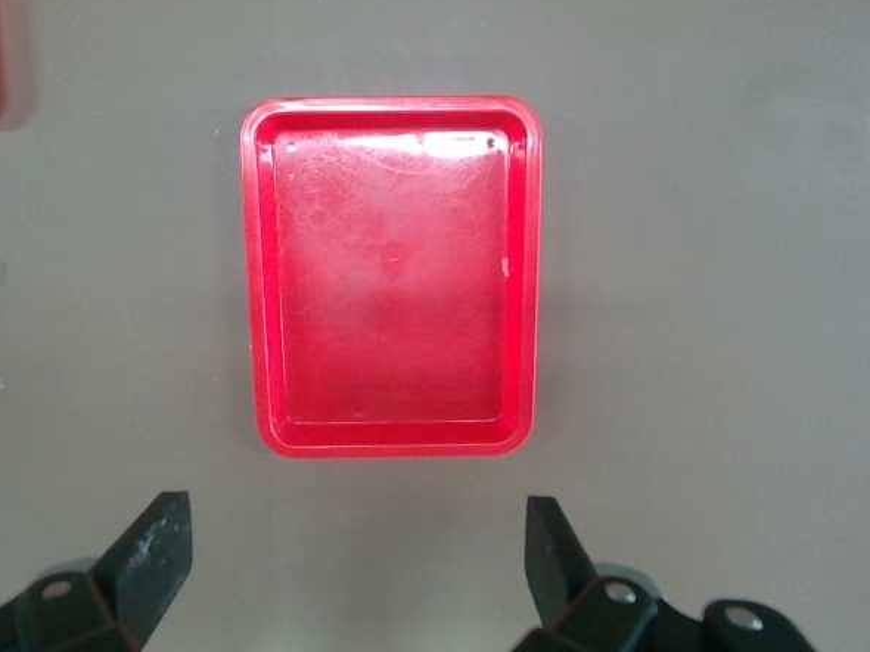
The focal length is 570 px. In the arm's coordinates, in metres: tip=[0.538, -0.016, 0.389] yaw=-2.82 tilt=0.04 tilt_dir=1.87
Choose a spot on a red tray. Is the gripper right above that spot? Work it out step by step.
Red tray: pixel (390, 276)
Going straight down, the gripper lands at: (387, 300)
Gap right in the image ≈ 0.003 m
Gap up in the image ≈ 0.023 m
Image right, in the arm's axes = (cos(yaw), sin(yaw)) = (cos(-2.82), sin(-2.82)) = (-0.949, -0.316)
Image up, in the arm's axes = (-sin(yaw), cos(yaw)) = (0.316, -0.949)
Move = gap right * image right + gap up * image up = 0.003 * (-0.949, -0.316) + 0.023 * (0.316, -0.949) = (0.004, -0.023) m
Goal = tip + move = (0.538, -0.016) + (0.004, -0.023) = (0.542, -0.039) m
Length of the move = sqrt(0.004^2 + (-0.023)^2) = 0.023 m
Lined up (within 0.02 m)? 0.023 >= 0.02, so no
